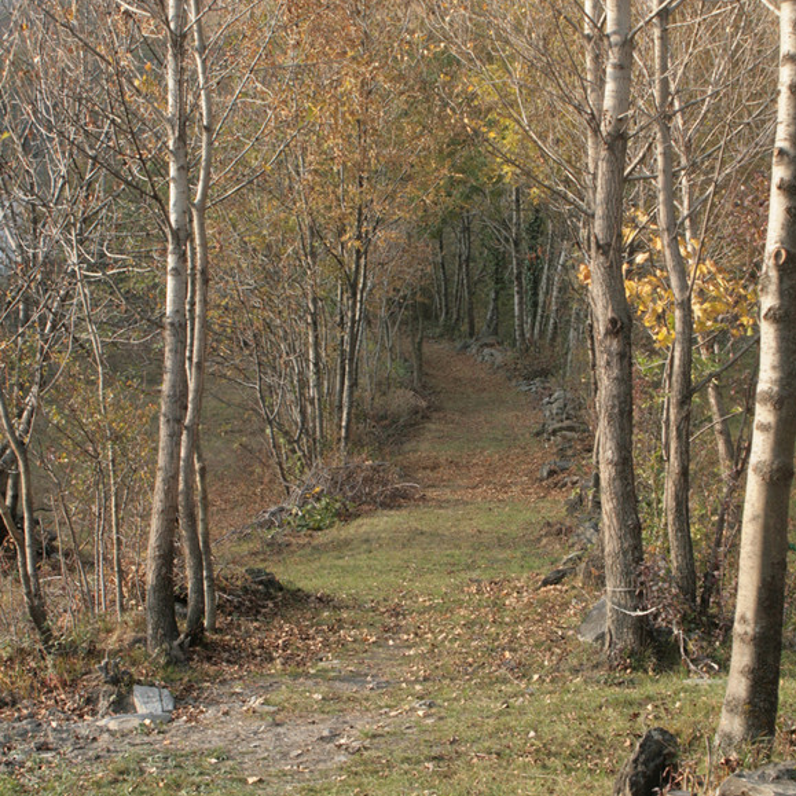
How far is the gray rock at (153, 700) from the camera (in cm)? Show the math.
Edge pixels: (133, 702), (174, 702)
True size ≈ 34.2 cm
Size in the image = 174 − 133 = 41 px
Focal length ≈ 1050 px
Depth = focal length × true size ÷ size in the image = 1050 × 34.2 ÷ 41 = 875.9 cm
